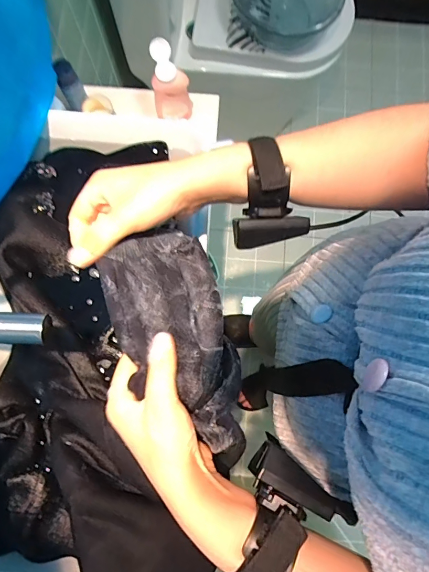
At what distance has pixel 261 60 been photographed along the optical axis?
986 millimetres

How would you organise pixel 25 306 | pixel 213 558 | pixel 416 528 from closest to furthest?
pixel 416 528 → pixel 213 558 → pixel 25 306

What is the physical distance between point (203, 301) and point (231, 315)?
94.5cm

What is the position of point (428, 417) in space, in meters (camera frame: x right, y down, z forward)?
(0.110, 0.068, 0.197)

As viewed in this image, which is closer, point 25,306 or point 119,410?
point 119,410

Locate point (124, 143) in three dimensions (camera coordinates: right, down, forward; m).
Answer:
(-0.117, -0.186, 0.499)

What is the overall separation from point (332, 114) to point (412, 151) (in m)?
1.287

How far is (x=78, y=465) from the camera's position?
14.85 inches

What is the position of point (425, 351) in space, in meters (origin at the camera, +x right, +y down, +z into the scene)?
(0.113, 0.035, 0.206)

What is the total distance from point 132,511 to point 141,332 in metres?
0.182

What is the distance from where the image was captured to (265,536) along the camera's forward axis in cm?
27.0

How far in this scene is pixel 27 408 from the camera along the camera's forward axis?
0.433 meters

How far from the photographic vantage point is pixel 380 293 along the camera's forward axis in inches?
9.88

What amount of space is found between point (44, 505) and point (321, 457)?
11.86 inches

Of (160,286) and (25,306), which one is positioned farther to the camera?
(25,306)

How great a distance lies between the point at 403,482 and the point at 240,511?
135 mm

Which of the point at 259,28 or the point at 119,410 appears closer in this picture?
the point at 119,410

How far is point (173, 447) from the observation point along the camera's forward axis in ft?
0.927

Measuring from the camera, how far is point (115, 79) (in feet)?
3.621

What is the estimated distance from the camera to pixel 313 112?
1444mm

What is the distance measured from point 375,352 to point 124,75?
1.154m

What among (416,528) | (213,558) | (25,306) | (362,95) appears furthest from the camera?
(362,95)

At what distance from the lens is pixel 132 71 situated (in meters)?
1.097
